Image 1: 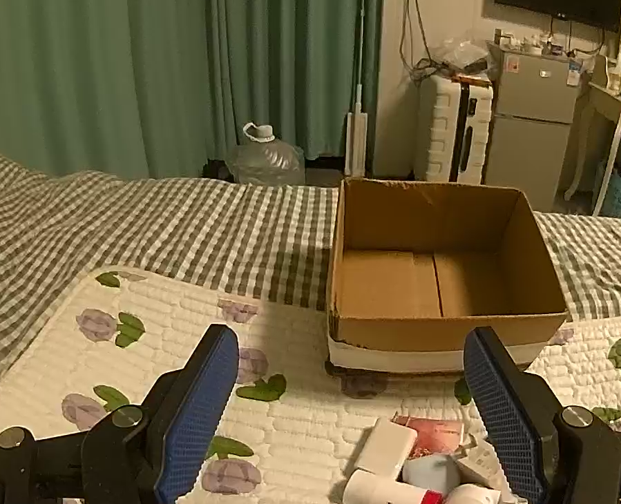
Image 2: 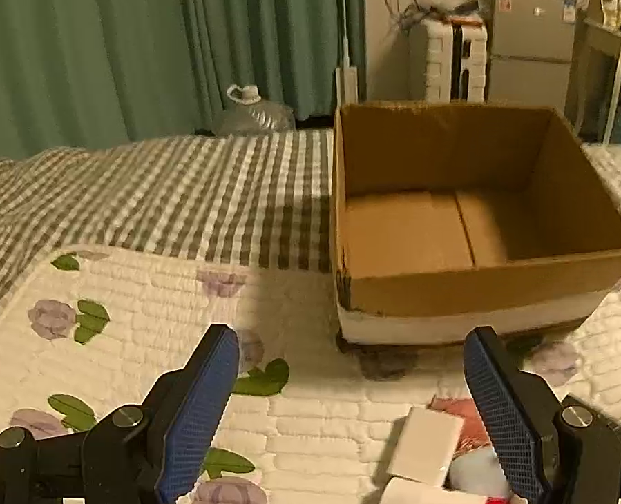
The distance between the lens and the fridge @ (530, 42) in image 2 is 145.5 centimetres.
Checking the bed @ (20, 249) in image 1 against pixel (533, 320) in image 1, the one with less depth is pixel (533, 320) in image 1.
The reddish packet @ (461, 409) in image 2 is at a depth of 28.8 centimetres.
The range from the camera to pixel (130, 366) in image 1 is 38.7 centimetres.
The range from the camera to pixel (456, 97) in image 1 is 163.9 centimetres.
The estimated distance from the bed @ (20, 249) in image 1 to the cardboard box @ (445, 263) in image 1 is 58.5 centimetres.
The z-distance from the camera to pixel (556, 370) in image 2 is 29.5 centimetres.
